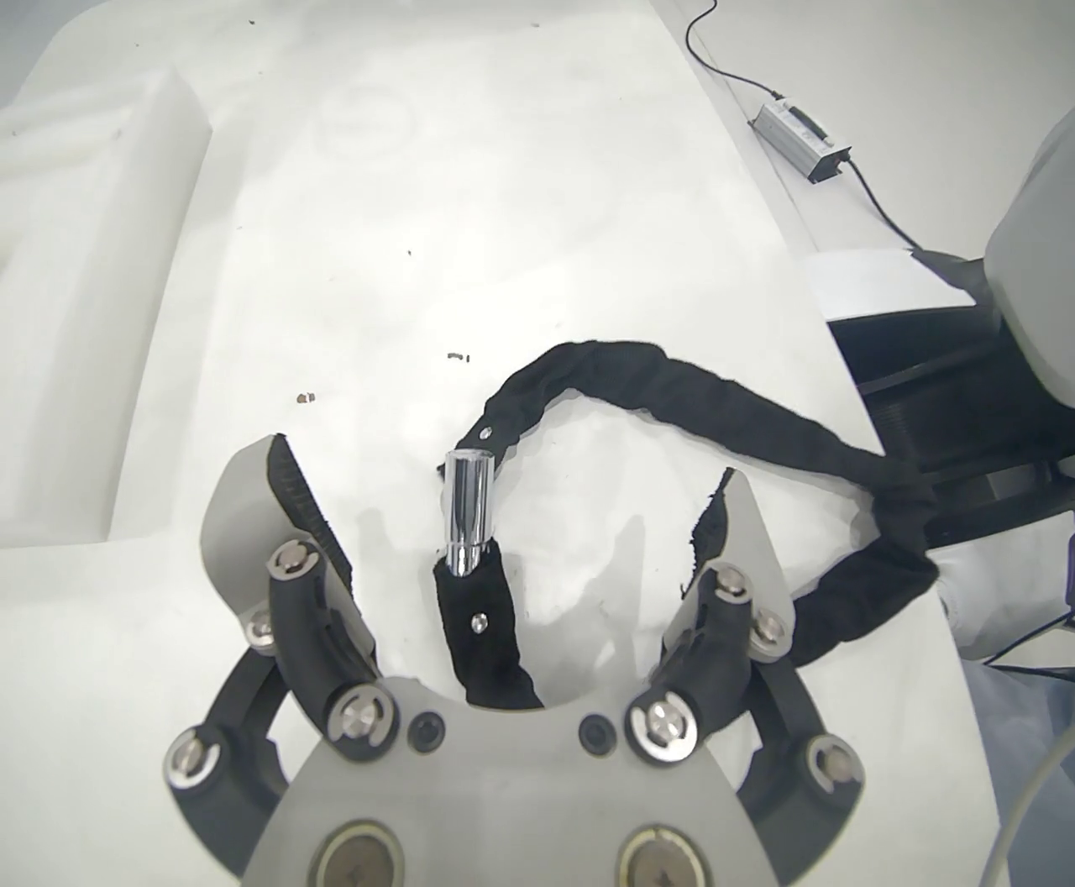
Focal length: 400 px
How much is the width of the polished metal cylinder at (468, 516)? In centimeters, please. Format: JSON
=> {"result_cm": 1.8}
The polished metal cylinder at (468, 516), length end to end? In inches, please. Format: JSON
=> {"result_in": 1.9}
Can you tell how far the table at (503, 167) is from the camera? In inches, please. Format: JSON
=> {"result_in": 10.1}
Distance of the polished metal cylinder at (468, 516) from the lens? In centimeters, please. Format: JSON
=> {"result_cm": 15.1}
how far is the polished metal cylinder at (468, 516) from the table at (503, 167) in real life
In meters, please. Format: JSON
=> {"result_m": 0.234}
